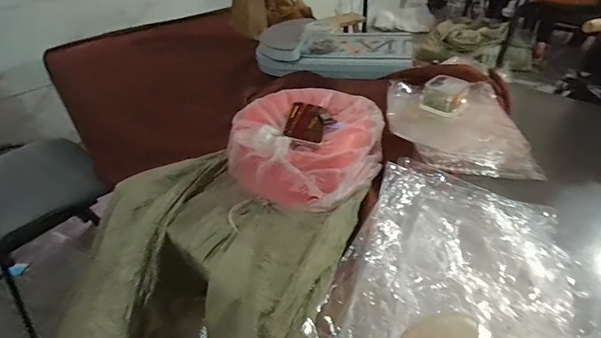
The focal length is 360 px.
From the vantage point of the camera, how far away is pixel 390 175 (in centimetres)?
64.1

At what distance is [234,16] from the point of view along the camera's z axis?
1326 millimetres

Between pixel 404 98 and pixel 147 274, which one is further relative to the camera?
pixel 404 98

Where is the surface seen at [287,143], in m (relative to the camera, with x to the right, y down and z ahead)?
(-0.023, -0.045, 0.634)

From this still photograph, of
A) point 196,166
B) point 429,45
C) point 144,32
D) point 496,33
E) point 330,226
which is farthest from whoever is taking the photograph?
point 429,45

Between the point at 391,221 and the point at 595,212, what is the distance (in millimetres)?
382

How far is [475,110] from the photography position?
3.031 ft

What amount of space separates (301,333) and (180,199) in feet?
1.177

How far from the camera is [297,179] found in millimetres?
604

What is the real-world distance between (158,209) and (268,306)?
0.994 ft

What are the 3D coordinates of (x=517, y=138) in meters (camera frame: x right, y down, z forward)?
(0.479, -0.067, 0.794)

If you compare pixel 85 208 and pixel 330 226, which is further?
pixel 85 208

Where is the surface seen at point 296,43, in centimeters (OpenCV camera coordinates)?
(-1.2, -38.2, 109.7)

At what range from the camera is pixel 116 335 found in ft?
2.013

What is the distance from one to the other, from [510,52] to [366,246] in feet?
7.136

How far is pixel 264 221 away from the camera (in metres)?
0.677

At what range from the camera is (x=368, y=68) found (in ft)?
3.622

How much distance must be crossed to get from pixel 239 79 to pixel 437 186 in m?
1.163

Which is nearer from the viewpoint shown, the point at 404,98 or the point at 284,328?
the point at 284,328

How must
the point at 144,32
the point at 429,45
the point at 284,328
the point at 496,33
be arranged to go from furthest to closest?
the point at 429,45
the point at 496,33
the point at 144,32
the point at 284,328

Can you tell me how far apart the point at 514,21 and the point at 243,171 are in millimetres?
2206

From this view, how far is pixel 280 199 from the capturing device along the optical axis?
0.664m

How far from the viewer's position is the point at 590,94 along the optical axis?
1067 mm
